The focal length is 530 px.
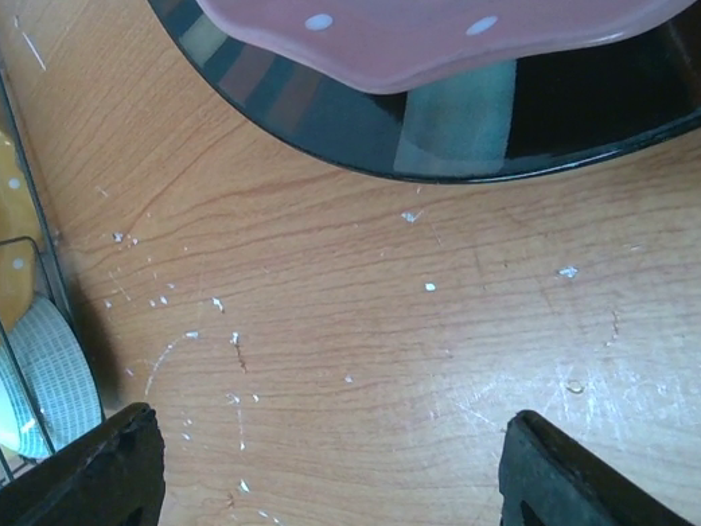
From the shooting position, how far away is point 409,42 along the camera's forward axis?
0.108 metres

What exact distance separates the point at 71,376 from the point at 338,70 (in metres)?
0.277

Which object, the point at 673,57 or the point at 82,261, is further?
the point at 82,261

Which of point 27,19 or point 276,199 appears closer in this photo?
point 276,199

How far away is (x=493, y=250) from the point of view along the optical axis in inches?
5.94

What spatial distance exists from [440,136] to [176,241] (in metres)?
0.161

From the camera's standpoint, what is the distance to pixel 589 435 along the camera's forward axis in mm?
154

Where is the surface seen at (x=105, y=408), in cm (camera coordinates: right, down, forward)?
(-17.5, 10.4, 37.0)

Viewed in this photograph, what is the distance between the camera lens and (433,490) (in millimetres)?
199

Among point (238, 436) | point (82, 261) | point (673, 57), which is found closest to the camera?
point (673, 57)

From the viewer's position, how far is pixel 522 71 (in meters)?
0.109

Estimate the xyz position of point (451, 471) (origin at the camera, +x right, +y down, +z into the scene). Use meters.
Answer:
(0.036, 0.074, 0.191)

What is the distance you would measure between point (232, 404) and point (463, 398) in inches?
5.25

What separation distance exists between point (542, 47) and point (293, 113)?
0.239ft

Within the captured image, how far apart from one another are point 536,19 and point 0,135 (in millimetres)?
322

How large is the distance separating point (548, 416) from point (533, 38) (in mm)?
113

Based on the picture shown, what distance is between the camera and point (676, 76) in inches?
3.55

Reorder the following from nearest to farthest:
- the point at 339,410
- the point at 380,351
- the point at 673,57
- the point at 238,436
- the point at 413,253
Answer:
the point at 673,57 → the point at 413,253 → the point at 380,351 → the point at 339,410 → the point at 238,436

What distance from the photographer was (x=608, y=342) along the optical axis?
5.55 inches

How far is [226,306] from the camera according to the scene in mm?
238

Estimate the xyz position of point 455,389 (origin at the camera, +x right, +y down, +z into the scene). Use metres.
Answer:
(0.034, 0.042, 0.176)

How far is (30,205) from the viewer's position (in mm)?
315

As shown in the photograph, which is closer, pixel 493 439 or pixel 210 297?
pixel 493 439
